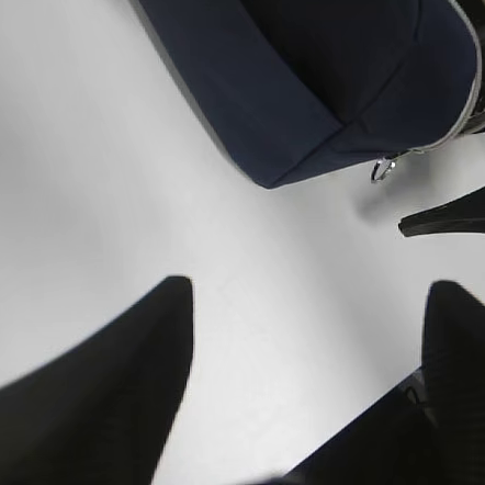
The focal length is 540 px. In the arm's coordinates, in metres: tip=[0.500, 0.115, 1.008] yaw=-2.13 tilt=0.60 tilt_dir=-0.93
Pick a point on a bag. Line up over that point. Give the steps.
Bag: at (339, 57)
Where the gripper would land: (225, 326)
Offset right in the picture ≈ 0.029 m
Offset up in the picture ≈ 0.114 m
Picture right, in the arm's axes = (cos(yaw), sin(yaw)) = (cos(-2.13), sin(-2.13)) = (-0.531, -0.848)
Picture up, in the arm's axes = (-sin(yaw), cos(yaw)) = (0.848, -0.531)
Move = offset right × picture right + offset up × picture up = 0.029 × (-0.531, -0.848) + 0.114 × (0.848, -0.531) = (0.081, -0.085) m
Target = tip + move = (0.500, 0.115) + (0.081, -0.085) = (0.581, 0.030) m
Distance to move = √(0.081² + (-0.085)²) = 0.117 m
Lined up before moving (within 0.02 m)? 0.117 ≥ 0.02, so no
